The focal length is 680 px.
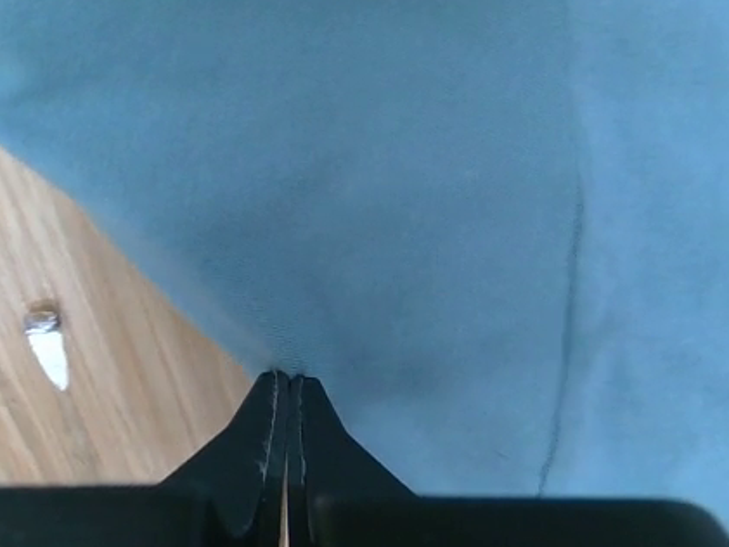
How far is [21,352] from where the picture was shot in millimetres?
144

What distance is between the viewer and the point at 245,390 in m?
0.161

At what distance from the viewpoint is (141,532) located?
3.2 cm

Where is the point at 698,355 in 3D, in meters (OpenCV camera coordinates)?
(0.086, 0.021, 0.182)

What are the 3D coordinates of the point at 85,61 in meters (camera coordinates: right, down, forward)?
(-0.053, -0.040, 0.125)

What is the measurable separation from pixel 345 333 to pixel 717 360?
0.326 feet

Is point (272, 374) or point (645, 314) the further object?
point (645, 314)

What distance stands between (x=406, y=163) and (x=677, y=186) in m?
0.066

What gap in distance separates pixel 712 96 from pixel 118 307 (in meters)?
0.140

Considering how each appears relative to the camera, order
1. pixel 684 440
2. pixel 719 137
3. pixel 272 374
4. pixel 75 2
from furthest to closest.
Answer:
pixel 684 440 → pixel 719 137 → pixel 272 374 → pixel 75 2

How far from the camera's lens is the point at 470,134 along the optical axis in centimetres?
15.0

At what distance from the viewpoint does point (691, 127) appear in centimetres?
16.1

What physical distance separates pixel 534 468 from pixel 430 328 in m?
0.054

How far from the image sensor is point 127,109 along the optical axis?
0.130m

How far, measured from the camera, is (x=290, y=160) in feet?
0.466

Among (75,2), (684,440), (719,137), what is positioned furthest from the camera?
(684,440)

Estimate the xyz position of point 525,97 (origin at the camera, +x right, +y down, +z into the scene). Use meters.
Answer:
(0.034, -0.037, 0.150)

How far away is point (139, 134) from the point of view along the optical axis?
132 millimetres

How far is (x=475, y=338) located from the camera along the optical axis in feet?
0.551

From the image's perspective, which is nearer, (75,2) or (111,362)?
(75,2)

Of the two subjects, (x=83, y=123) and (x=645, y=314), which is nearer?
(x=83, y=123)

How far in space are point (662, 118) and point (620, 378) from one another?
6.5cm
